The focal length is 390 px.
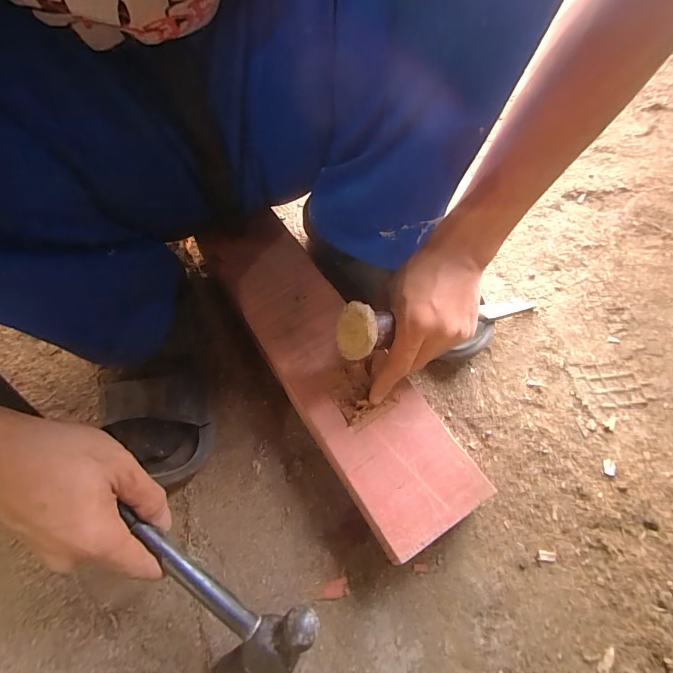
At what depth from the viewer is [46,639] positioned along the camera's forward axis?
0.322 m

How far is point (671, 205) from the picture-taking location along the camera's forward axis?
0.554 meters

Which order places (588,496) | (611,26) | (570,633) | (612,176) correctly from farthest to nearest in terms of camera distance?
(612,176) > (588,496) > (570,633) > (611,26)

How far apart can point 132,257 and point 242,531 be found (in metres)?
0.261

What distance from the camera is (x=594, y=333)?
1.498 ft

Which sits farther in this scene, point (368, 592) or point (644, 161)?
point (644, 161)

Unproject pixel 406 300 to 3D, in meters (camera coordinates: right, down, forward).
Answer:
(0.056, -0.029, 0.311)

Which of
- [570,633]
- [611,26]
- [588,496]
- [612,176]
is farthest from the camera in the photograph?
[612,176]

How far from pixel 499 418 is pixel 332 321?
0.650 feet

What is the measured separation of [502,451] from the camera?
0.385m

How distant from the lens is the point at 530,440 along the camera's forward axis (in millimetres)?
388

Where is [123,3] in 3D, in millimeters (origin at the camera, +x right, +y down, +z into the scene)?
(-92, -145, 170)

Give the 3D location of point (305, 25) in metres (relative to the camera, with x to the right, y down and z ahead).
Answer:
(-0.018, -0.182, 0.229)

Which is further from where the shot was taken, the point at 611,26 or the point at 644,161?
the point at 644,161

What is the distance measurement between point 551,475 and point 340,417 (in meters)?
0.208

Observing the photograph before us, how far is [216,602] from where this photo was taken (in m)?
0.276

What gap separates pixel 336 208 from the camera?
15.84 inches

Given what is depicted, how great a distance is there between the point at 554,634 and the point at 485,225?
327mm

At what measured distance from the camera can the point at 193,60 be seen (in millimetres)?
269

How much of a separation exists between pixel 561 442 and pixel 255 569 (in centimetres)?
31.4

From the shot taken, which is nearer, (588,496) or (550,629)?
(550,629)

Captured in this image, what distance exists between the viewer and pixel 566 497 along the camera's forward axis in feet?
1.182

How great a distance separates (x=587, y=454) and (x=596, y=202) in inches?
15.12
